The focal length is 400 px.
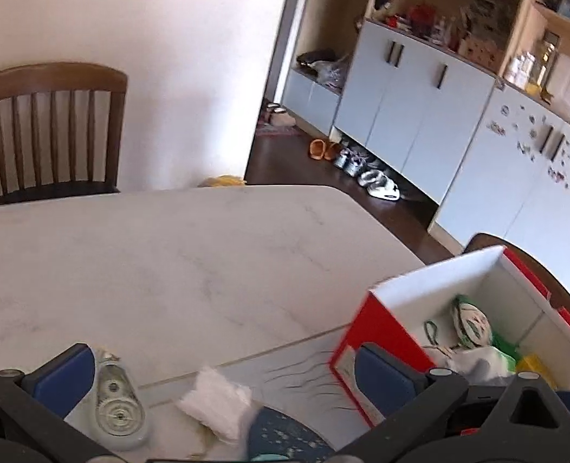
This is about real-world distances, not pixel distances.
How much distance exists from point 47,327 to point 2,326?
0.181 feet

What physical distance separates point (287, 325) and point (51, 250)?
0.311 metres

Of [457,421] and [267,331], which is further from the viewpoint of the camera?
[267,331]

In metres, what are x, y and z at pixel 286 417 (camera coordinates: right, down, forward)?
(0.005, 0.168, 0.342)

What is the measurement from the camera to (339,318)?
46.4 centimetres

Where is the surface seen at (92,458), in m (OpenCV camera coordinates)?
(-0.032, 0.040, 0.056)

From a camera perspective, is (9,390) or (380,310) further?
(380,310)

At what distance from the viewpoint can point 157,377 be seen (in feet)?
1.148

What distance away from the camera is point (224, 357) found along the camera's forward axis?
386mm

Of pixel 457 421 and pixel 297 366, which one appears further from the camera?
pixel 297 366

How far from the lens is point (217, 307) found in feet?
1.446

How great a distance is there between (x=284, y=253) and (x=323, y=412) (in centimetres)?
23.7

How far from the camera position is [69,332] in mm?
368

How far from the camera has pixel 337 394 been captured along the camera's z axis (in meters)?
0.374

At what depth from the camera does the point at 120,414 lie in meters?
0.292

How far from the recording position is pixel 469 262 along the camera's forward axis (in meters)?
0.444

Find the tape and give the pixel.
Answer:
[116, 404]

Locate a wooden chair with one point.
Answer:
(43, 133)

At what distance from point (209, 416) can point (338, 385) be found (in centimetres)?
13.8
